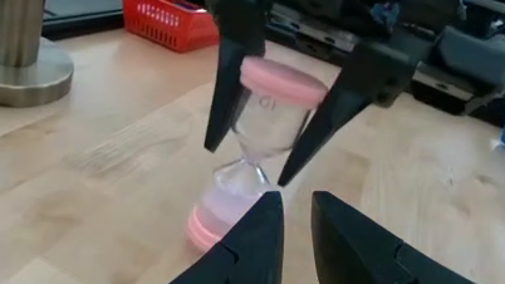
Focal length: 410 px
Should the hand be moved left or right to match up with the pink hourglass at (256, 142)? left
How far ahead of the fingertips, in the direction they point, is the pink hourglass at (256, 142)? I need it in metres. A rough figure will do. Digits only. 0.09
